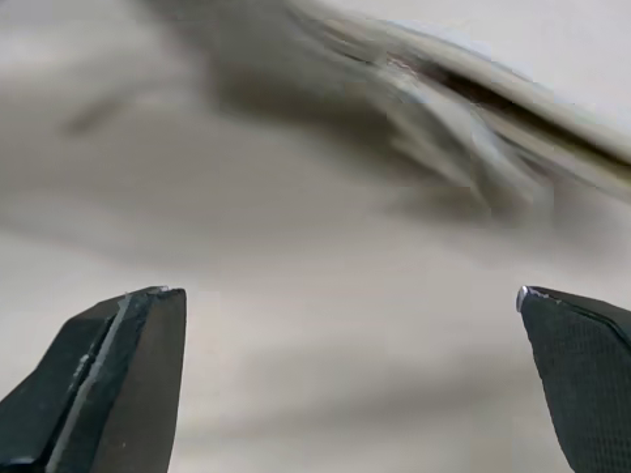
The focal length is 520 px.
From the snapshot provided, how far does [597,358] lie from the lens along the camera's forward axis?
0.258 feet

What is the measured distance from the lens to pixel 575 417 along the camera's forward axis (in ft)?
0.275

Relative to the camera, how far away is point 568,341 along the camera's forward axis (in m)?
0.087

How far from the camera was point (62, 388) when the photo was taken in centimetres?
6.1

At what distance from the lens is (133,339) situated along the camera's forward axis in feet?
0.229

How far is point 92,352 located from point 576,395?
0.074 meters

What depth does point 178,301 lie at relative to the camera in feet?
0.307

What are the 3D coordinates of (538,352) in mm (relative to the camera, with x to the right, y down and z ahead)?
(42, 22, 98)

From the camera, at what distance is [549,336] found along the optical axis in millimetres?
94

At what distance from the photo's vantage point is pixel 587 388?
0.081m

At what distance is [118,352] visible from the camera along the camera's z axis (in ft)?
0.220

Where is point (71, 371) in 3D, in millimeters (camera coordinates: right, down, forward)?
(-31, 17, 63)

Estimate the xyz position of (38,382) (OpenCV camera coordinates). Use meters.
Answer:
(-0.034, 0.018, 0.062)

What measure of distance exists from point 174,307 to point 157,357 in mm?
15
